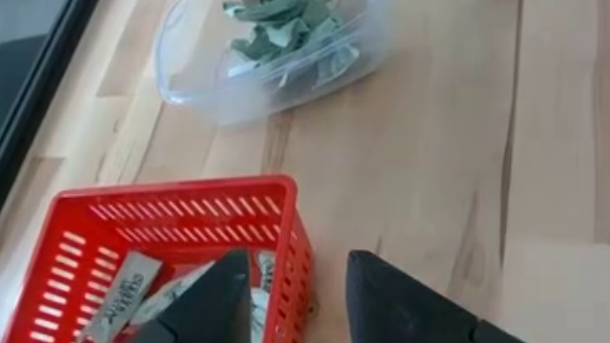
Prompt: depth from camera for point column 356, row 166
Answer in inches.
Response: around 11.5 in

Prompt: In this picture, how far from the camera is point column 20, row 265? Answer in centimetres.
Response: around 35.8 cm

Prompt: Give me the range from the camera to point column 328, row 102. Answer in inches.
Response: around 12.6 in

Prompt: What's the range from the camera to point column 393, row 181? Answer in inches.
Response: around 11.0 in

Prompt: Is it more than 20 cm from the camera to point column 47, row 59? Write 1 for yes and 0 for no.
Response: 1

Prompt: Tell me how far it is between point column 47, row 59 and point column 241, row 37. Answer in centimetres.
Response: around 18.6 cm

